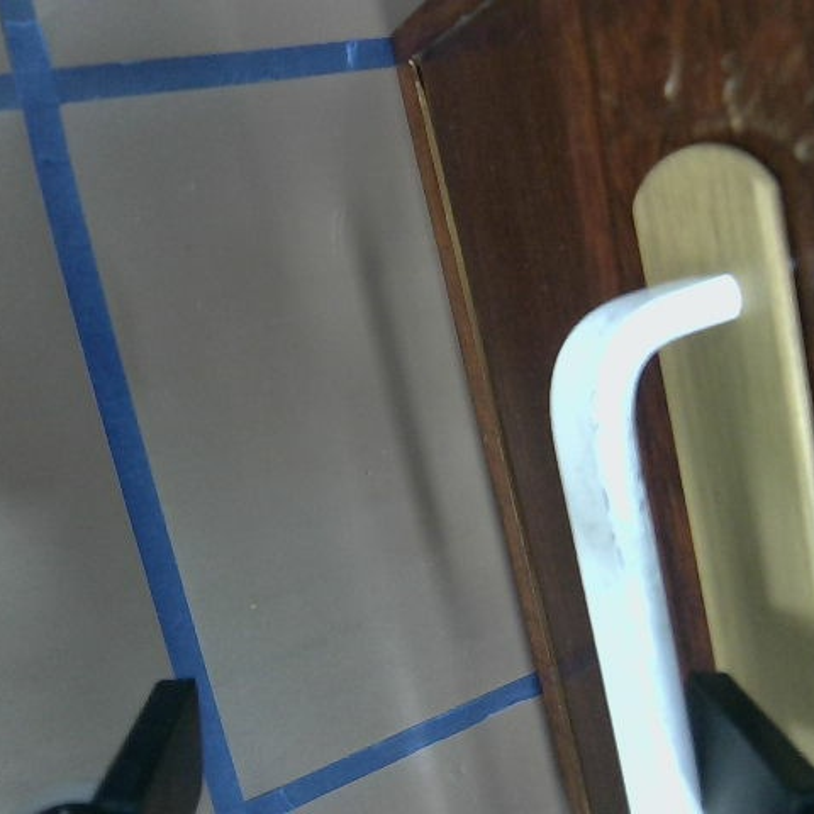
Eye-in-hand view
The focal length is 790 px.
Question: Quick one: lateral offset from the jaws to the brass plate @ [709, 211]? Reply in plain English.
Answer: The sideways correction needed to align the end effector with the brass plate @ [709, 211] is 5.1 centimetres right.

